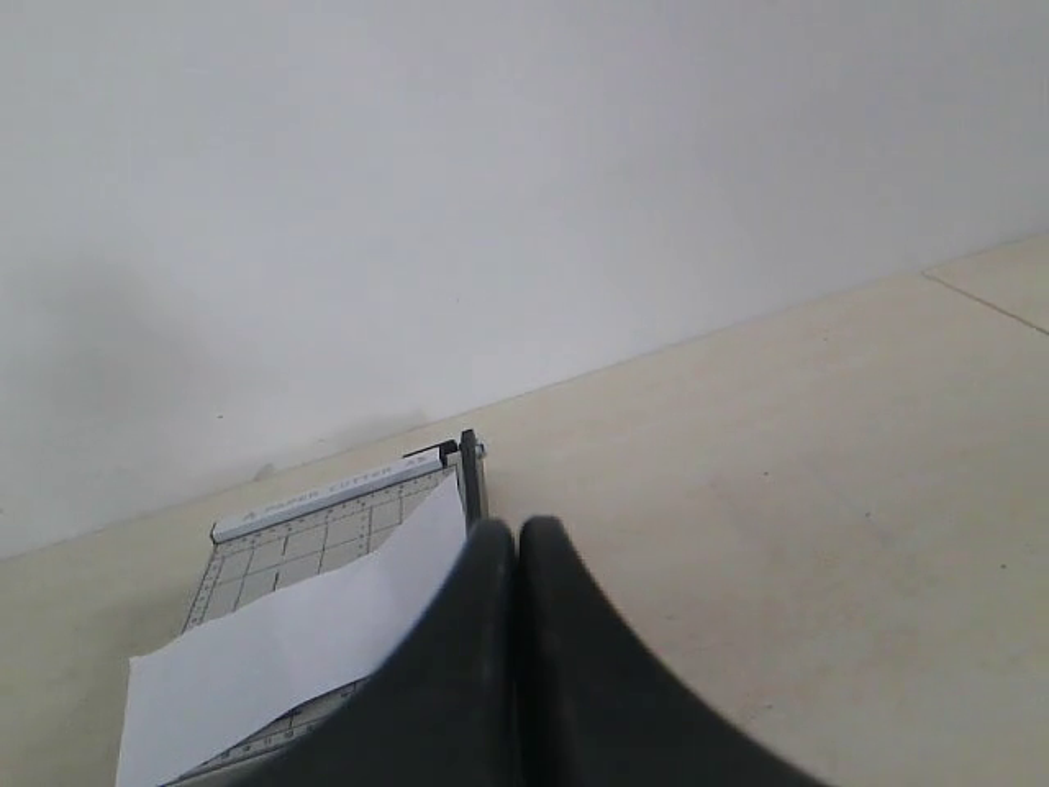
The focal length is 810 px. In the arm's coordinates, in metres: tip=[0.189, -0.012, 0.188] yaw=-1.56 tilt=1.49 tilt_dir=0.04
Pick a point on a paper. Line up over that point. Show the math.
Paper: pixel (312, 638)
Going straight down, the gripper lands: below the picture
Offset right in the picture: about -0.171 m
Offset up in the picture: about 0.232 m
Picture right, in the arm's axes = (cos(yaw), sin(yaw)) = (cos(-1.56), sin(-1.56)) = (0.011, -1.000)
Picture up, in the arm's axes = (-sin(yaw), cos(yaw)) = (1.000, 0.011)
Move = offset right * picture right + offset up * picture up = -0.171 * (0.011, -1.000) + 0.232 * (1.000, 0.011) = (0.230, 0.174) m
Goal = tip + move = (0.189, -0.012) + (0.230, 0.174) = (0.419, 0.162) m
Distance to move = sqrt(0.230^2 + 0.174^2) = 0.288 m
Lined up before moving (within 0.02 m)? 0.288 >= 0.02, so no
